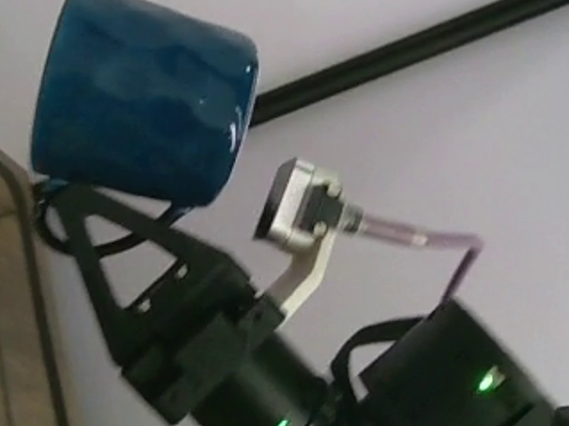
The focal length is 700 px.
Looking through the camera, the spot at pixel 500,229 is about 836 mm away.
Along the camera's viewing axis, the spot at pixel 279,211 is 315 mm out.
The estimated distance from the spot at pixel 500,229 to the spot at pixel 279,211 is 579 mm.
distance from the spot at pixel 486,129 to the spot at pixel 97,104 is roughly 689 mm
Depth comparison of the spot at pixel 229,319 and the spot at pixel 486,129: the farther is the spot at pixel 486,129.
